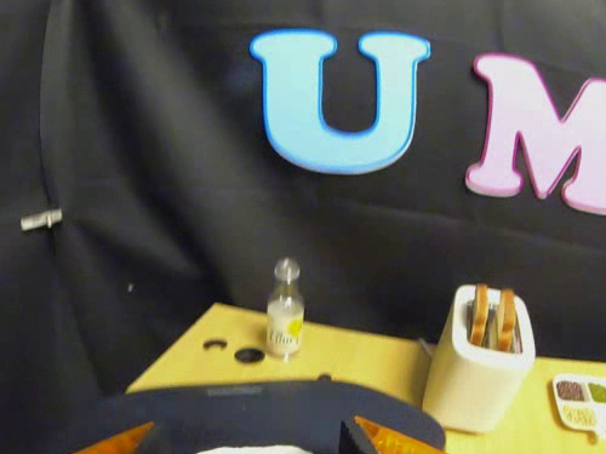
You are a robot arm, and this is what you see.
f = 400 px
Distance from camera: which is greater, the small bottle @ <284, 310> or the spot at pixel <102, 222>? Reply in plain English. Farther: the spot at pixel <102, 222>
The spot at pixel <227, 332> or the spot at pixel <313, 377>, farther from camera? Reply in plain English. It's the spot at pixel <227, 332>.
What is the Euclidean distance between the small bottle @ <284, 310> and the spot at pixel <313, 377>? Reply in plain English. Roughly 13.8 centimeters in a straight line.
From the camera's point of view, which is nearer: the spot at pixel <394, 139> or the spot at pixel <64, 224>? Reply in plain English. the spot at pixel <394, 139>
